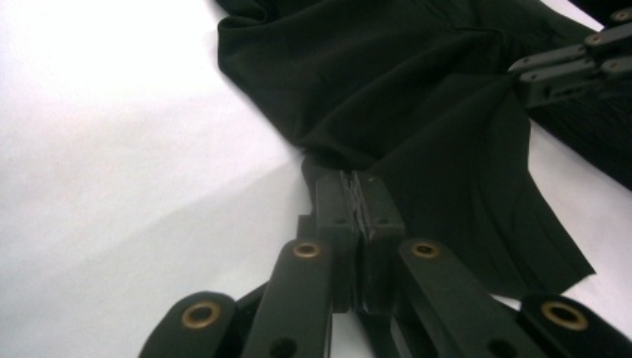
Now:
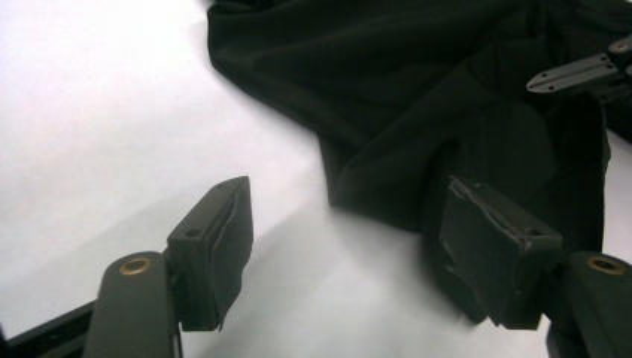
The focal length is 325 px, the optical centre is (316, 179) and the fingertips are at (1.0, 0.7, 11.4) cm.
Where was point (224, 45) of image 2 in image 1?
[233, 54]
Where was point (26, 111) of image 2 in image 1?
[57, 104]
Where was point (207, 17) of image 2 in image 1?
[218, 29]
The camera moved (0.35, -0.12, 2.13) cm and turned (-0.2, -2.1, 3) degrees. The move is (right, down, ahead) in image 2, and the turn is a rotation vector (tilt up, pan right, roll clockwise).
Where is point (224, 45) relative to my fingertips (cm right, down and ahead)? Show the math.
Same point in image 1: (233, 54)
Lens distortion: small
Corrected for the turn = (233, 54) rotated by (0.2, 2.1, -3) degrees = (239, 58)
Disparity in x = 239 − 224 = 15 px
Pixels from centre = 239 − 316 = -77 px
Depth = (focal length × move right − pixels from centre × move ahead) ÷ disparity = (325 × 0.35 − (-77) × 2.13) ÷ 15 = (113.75 − (-164.01)) ÷ 15 = 277.76 ÷ 15 = 18.5 cm
Right of the camera = (x − centre x) × depth ÷ focal length = (224 − 316) × 18.5 ÷ 325 = -5.2 cm
Down from the camera = (y − centre y) × depth ÷ focal length = (45 − 179) × 18.5 ÷ 325 = -7.6 cm
From the fingertips = (right, down, depth) − fingertips = (-5.2, -7.6, 18.5) − (1.0, 0.7, 11.4) = (-6.2, -8.3, 7.1) cm
Would closing now pinch that exact spot? no
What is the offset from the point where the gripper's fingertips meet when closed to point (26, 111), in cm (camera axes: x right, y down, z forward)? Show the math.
Same point in image 1: (57, 104)
Lens distortion: small
Corrected for the turn = (57, 104) rotated by (0.2, 2.1, -3) degrees = (72, 118)
Disparity in x = 72 − 26 = 46 px
Pixels from centre = 72 − 316 = -244 px
Depth = (focal length × move right − pixels from centre × move ahead) ÷ disparity = (325 × 0.35 − (-244) × 2.13) ÷ 46 = (113.75 − (-519.72)) ÷ 46 = 633.47 ÷ 46 = 13.8 cm
Right of the camera ≈ -12.5 cm
Down from the camera ≈ -2.9 cm
From the fingertips = (right, down, depth) − fingertips = (-12.5, -2.9, 13.8) − (1.0, 0.7, 11.4) = (-13.5, -3.6, 2.4) cm
Would closing now pinch that exact spot? no
